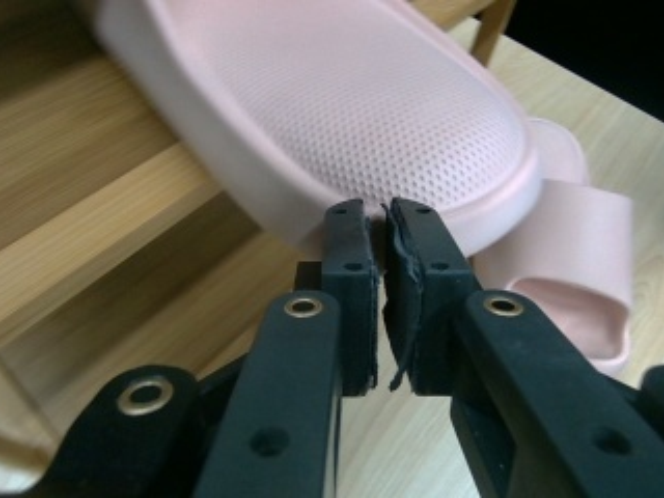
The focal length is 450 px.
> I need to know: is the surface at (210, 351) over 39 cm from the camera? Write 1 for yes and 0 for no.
0
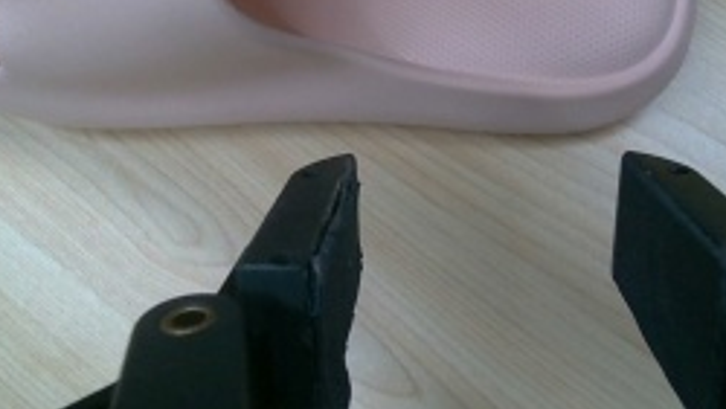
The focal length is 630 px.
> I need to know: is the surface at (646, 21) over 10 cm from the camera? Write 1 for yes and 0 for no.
1
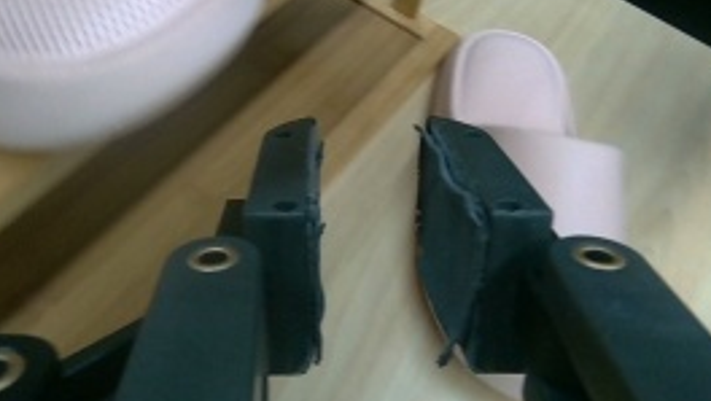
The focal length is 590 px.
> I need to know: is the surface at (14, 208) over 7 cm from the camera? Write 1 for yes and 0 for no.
1
